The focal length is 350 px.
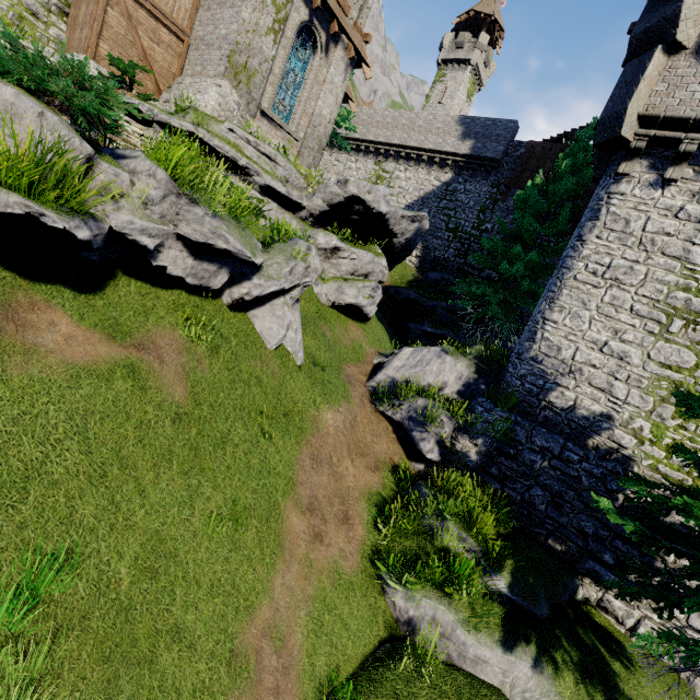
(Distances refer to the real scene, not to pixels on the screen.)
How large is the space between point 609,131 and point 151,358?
12.1m

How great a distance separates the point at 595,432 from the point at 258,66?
17.2m

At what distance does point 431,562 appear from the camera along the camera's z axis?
7297mm

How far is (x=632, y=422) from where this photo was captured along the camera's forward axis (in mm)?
8766

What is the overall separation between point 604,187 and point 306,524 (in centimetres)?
1134

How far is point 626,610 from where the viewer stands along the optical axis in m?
8.00

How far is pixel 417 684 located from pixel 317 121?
786 inches

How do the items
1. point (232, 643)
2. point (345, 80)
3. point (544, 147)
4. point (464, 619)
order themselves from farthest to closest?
1. point (544, 147)
2. point (345, 80)
3. point (464, 619)
4. point (232, 643)

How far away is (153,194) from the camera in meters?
5.84

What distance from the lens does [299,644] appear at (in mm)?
5613

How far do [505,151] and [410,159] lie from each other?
6958mm

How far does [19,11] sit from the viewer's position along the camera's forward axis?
40.1ft

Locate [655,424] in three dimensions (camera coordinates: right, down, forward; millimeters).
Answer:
(7458, 1828, 8539)

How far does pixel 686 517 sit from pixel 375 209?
13.9 m

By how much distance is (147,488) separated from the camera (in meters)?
5.09

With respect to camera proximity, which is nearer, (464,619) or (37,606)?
(37,606)

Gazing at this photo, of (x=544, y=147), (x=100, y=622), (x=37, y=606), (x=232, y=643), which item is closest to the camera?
(x=37, y=606)

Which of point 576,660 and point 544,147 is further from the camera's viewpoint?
point 544,147

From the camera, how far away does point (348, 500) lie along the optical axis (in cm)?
820

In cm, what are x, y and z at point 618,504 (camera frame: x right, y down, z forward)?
(648, 373, 845)

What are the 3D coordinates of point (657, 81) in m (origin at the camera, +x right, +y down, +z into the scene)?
(7.56, -6.59, 8.59)

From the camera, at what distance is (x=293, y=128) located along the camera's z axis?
16172 millimetres
